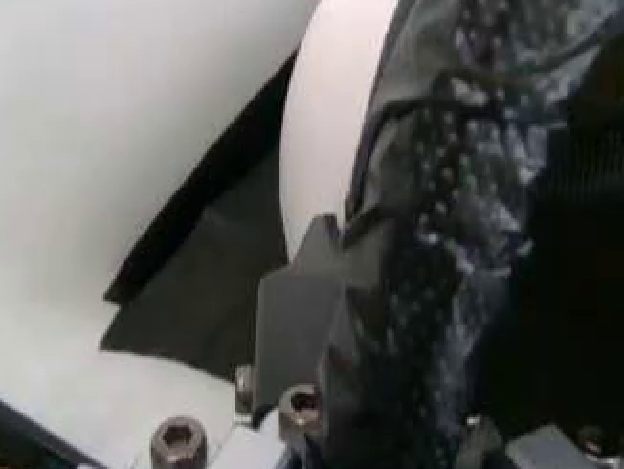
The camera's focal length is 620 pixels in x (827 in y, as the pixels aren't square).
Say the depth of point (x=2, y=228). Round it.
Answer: About 42 centimetres.
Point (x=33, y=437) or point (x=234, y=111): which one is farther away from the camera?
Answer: Point (x=33, y=437).
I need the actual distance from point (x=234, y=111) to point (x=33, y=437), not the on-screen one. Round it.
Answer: About 30 centimetres.
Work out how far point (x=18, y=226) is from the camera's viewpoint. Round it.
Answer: About 42 centimetres.
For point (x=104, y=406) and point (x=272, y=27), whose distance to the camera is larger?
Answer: Point (x=104, y=406).
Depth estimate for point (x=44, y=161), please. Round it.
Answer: About 40 centimetres.
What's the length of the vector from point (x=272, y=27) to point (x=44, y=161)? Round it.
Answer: About 16 centimetres.
